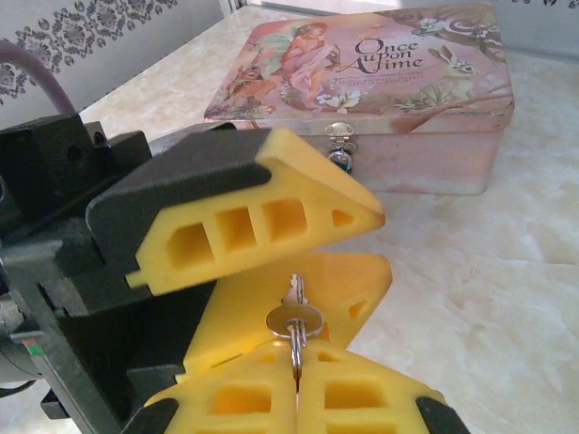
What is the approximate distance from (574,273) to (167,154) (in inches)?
11.45

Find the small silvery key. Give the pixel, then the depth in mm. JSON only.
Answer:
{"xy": [292, 320], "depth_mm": 93}

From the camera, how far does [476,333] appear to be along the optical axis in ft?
0.812

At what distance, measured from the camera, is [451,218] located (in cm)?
30.8

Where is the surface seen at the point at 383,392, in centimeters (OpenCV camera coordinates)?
(1.7, 3.2, 6.6)

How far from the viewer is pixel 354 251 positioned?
30.7 cm

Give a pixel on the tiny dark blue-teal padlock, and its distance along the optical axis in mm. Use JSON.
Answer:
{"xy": [341, 159], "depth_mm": 310}

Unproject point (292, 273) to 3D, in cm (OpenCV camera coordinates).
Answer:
(0.1, 1.8, 11.6)

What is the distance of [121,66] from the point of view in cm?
64.1

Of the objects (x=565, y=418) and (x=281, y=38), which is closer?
(x=565, y=418)

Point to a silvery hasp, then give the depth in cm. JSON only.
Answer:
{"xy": [339, 132], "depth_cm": 29.2}

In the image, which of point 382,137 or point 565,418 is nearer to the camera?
point 565,418

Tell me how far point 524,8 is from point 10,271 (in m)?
0.559

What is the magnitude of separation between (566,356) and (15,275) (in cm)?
28.6

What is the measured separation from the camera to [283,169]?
8.1 cm

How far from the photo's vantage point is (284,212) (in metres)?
0.093

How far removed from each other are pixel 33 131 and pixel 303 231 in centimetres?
7.1

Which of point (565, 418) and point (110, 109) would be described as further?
point (110, 109)

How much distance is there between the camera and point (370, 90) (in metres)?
0.299

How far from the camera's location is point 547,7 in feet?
1.381
